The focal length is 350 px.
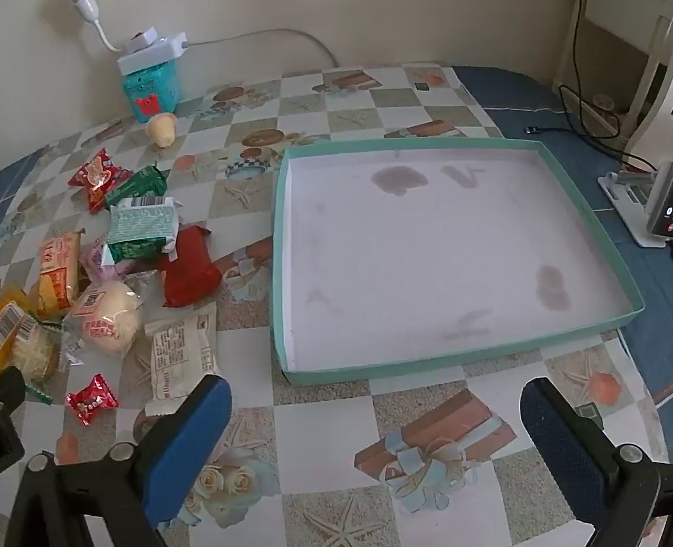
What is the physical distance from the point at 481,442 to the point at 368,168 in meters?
0.28

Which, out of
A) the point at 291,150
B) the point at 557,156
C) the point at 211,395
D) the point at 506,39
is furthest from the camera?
the point at 506,39

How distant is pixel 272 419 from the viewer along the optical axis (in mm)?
216

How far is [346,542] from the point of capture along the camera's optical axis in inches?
6.33

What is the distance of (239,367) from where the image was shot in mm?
239

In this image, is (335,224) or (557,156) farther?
(557,156)

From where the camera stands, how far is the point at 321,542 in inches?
6.38

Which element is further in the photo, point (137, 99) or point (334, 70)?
point (334, 70)

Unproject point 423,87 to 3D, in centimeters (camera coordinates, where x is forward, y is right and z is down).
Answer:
(47.1, 12.7, -28.9)

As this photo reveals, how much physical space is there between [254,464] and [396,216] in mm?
235

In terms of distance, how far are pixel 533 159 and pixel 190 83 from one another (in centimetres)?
55.4

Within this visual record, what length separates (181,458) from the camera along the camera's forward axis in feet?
0.24

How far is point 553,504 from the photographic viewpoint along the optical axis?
0.506 feet

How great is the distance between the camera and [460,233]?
0.30 metres

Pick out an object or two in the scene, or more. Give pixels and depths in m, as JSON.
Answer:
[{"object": "shallow teal tray", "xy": [591, 222], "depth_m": 0.270}, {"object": "desk", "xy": [424, 546], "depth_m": 0.154}]

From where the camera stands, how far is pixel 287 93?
478mm

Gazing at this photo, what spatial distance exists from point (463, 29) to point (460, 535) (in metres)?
0.69

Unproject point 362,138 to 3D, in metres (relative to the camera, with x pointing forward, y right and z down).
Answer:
(0.389, 0.028, -0.159)
